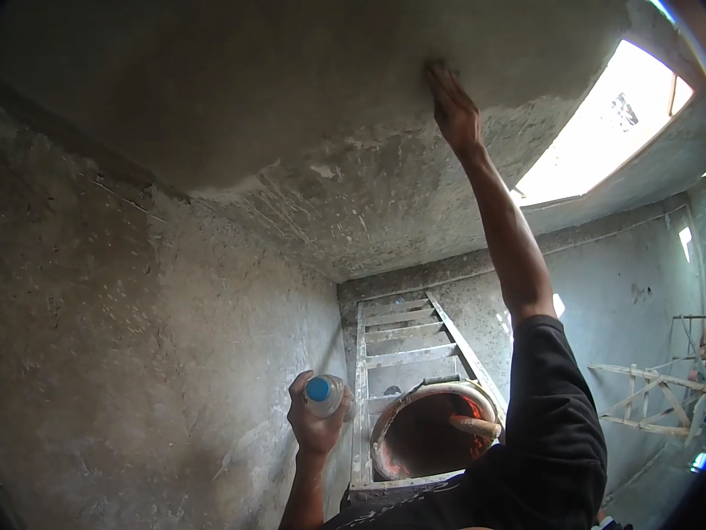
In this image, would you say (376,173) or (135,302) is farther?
(376,173)

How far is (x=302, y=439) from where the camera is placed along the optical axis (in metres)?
0.34

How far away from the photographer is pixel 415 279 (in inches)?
84.99

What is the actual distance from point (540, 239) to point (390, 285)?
1.50m

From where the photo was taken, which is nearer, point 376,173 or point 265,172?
point 265,172

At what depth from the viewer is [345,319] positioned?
2.14 meters

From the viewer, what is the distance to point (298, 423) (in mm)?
341

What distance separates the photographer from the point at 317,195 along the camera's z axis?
2.338 feet

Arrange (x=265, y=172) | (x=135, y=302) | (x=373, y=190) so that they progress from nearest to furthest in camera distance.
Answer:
(x=135, y=302) → (x=265, y=172) → (x=373, y=190)

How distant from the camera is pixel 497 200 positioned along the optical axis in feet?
1.17

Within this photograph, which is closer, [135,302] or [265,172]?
[135,302]

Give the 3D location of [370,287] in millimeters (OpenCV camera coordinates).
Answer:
(140, 184, 2201)

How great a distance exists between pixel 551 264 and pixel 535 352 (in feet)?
9.18

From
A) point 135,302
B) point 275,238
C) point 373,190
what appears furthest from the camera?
point 275,238

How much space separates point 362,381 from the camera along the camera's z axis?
31.93 inches

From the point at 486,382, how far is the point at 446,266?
1652 mm

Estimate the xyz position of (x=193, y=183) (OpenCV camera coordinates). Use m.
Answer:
(-0.343, -0.179, 0.498)

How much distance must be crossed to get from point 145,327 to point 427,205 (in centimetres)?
91.0

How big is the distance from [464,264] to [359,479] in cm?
204.3

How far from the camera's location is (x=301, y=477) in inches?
12.76

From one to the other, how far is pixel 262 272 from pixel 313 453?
667 millimetres

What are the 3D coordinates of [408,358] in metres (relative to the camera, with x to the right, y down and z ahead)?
(0.219, 0.360, 0.994)

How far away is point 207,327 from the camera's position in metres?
0.55
